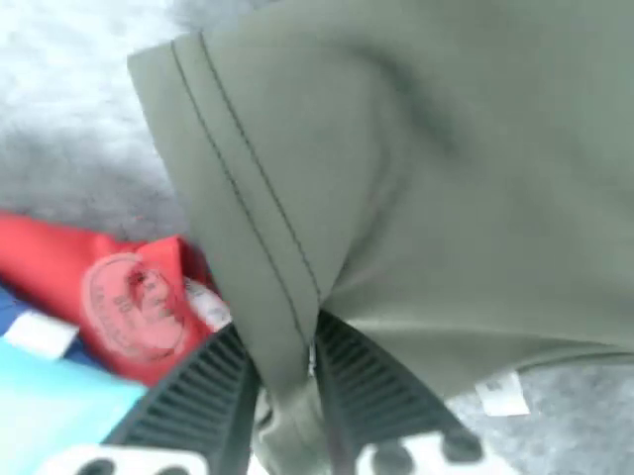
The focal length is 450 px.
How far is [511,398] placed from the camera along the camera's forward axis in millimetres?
183

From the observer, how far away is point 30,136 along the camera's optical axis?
15.4 cm

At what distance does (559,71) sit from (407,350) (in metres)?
0.114

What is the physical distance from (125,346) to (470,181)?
0.128 meters

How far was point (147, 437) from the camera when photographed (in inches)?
3.56

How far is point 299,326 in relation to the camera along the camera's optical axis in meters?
0.139

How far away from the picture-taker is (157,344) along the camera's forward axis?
13.0cm

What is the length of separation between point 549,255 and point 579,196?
0.94 inches

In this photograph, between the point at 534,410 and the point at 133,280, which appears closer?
the point at 133,280

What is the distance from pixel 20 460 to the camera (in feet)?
0.339

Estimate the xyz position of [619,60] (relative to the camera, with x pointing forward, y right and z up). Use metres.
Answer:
(0.148, 0.101, 0.059)

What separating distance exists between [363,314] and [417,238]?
35 millimetres

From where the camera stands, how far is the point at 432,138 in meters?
0.161

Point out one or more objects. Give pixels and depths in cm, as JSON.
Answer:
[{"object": "olive shirt", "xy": [396, 177], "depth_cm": 16.5}, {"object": "red shirt", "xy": [119, 297], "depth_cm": 13.1}]

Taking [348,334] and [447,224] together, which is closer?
[348,334]

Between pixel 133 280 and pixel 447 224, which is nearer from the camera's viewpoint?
pixel 133 280

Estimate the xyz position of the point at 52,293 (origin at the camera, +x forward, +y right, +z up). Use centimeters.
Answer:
(12.7, -7.4, -1.6)

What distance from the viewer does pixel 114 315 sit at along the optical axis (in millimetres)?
129
